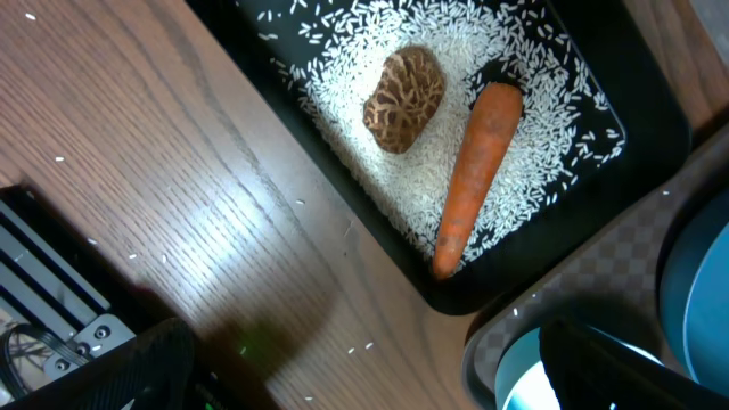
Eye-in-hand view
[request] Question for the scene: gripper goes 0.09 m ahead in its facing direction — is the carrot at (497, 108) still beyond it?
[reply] Yes
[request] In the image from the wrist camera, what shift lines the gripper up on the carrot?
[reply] Getting the TCP in line with the carrot takes 0.076 m right and 0.028 m up.
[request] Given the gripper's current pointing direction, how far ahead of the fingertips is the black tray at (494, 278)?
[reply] Moving straight along its axis, the tool tip reaches the level of the black tray at (494, 278) after 0.133 m.
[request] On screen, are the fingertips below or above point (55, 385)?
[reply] In the shot, the fingertips are above point (55, 385).
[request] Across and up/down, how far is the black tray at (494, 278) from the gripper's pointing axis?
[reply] To center the black tray at (494, 278) on the tool axis, the gripper moves 0.087 m right and 0.082 m down.
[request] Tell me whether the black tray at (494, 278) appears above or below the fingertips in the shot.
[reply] In the shot, the black tray at (494, 278) is above the fingertips.
